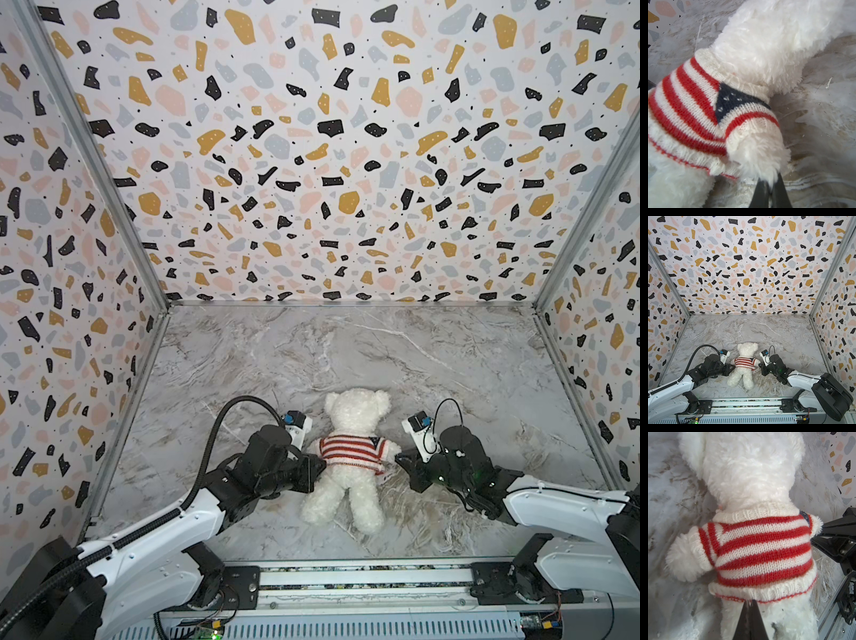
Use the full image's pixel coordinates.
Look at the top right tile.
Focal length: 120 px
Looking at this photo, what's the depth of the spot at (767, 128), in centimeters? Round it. 9
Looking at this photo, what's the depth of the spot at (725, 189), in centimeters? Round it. 15
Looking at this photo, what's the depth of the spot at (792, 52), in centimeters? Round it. 11
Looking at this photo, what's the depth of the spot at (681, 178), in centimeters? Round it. 12
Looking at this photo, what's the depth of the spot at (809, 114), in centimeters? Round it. 14
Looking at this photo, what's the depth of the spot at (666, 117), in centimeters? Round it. 11
